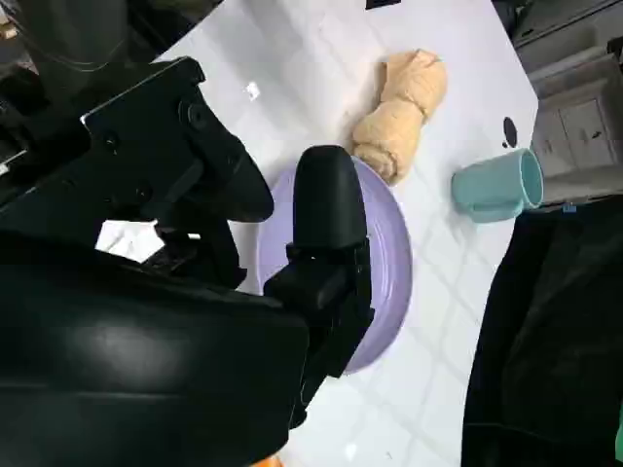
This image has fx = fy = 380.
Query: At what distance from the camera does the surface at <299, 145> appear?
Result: Looking through the camera, the surface at <299, 145> is about 14.9 in away.
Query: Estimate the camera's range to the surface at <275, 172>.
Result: The camera sees the surface at <275, 172> at a depth of 14.0 in.
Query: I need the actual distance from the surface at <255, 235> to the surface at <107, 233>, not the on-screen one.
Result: The Euclidean distance from the surface at <255, 235> to the surface at <107, 233> measures 4.4 in.
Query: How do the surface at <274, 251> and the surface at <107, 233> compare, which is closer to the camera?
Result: Between the surface at <274, 251> and the surface at <107, 233>, the one closer to the camera is the surface at <107, 233>.
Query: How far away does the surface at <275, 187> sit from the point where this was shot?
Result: The surface at <275, 187> has a depth from the camera of 13.4 in.
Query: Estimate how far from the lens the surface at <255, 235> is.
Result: Relative to the camera, the surface at <255, 235> sits at a depth of 12.7 in.
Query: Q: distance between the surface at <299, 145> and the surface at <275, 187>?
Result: The straight-line distance between the surface at <299, 145> and the surface at <275, 187> is 2.5 in.
